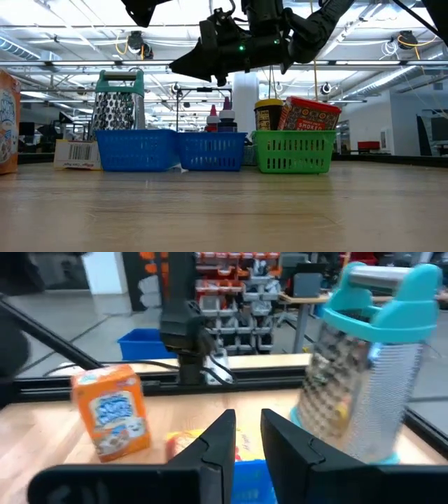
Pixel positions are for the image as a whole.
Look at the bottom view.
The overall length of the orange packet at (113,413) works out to 13 centimetres.
